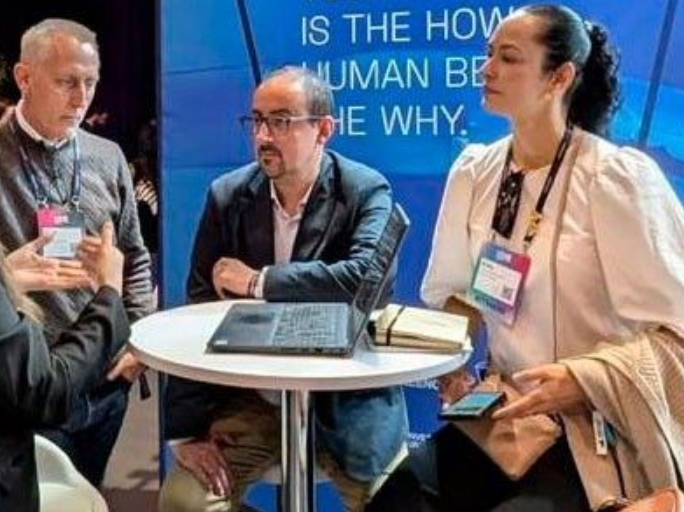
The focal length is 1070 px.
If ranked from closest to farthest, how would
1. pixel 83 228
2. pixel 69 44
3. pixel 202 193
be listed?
pixel 83 228, pixel 69 44, pixel 202 193

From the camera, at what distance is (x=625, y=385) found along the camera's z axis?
1706 millimetres

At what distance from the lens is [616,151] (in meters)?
1.85

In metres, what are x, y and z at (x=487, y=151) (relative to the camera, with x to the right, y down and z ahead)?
(0.27, -0.20, 2.06)

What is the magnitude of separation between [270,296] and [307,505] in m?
0.44

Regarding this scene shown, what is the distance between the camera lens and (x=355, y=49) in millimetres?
2780

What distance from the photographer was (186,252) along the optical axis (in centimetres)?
300

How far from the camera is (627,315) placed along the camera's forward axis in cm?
176

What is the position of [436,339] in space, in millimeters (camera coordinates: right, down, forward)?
(154, 138, 1761)

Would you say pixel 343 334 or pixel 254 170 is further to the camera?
pixel 254 170

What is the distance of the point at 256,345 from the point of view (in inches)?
66.6

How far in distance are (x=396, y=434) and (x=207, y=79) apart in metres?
1.17

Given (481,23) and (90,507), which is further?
(481,23)

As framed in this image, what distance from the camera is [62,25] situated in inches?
93.5

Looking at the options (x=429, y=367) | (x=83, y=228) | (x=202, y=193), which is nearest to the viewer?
(x=429, y=367)

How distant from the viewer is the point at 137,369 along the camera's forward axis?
229 centimetres

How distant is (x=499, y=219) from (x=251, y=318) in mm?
482

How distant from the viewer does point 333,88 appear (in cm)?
281

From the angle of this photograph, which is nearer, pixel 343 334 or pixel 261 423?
pixel 343 334

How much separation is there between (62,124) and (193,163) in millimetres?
647

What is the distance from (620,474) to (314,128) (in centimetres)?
99

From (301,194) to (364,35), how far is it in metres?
0.61

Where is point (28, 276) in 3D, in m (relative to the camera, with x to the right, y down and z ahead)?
(-0.52, 0.03, 1.72)
